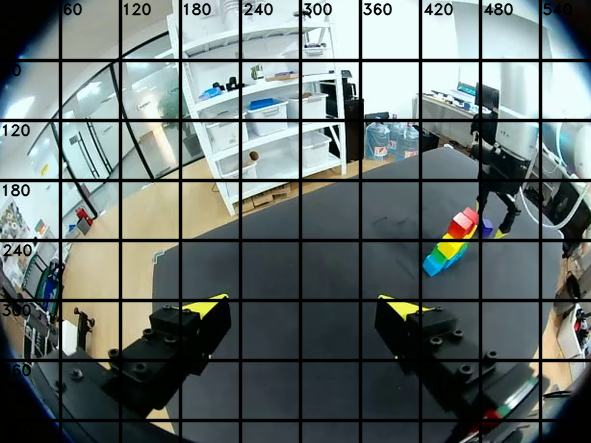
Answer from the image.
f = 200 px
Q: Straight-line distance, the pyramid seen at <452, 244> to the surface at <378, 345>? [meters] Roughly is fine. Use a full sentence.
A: The direct distance between the pyramid seen at <452, 244> and the surface at <378, 345> works out to 0.2 metres.
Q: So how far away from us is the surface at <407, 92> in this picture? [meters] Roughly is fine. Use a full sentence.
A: The surface at <407, 92> lies at roughly 2.0 metres from the camera.
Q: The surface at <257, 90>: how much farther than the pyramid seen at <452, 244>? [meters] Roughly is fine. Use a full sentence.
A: The surface at <257, 90> is more remote from the camera than the pyramid seen at <452, 244> by 0.9 metres.
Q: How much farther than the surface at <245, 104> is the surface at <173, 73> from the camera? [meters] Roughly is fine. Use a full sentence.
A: Along the optical axis, the surface at <173, 73> is offset behind the surface at <245, 104> by 0.3 metres.
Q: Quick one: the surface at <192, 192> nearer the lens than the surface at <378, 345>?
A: no
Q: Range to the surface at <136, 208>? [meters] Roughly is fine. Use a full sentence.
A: From the viewpoint of this photo, the surface at <136, 208> is 2.1 metres away.
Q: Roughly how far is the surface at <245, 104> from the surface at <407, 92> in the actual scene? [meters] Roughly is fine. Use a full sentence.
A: Taking depth into account, the surface at <245, 104> and the surface at <407, 92> are 2.1 metres apart.
